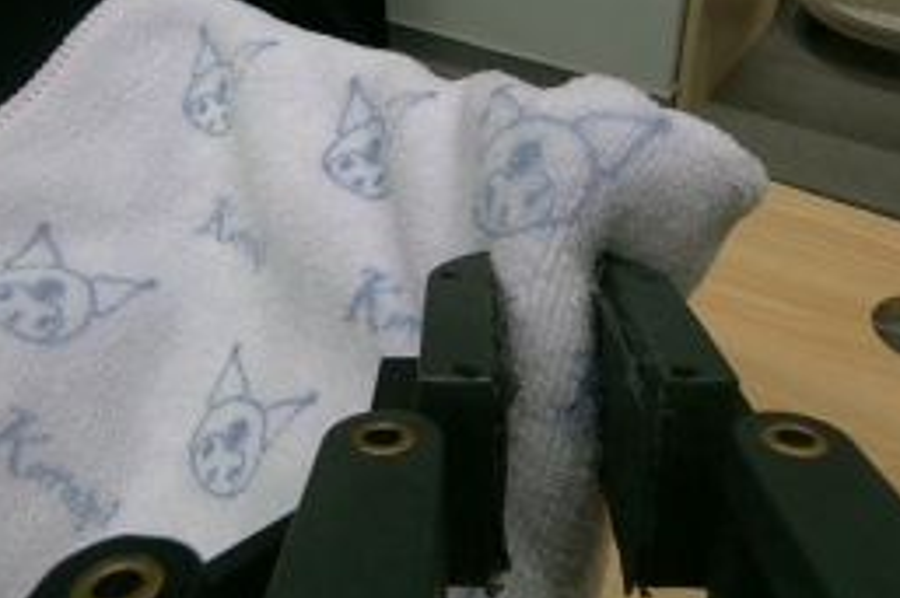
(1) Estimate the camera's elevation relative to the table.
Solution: Around 0.298m
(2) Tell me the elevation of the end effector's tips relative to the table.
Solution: Around 0.218m
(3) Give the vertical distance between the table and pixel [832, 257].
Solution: Around 0.000m
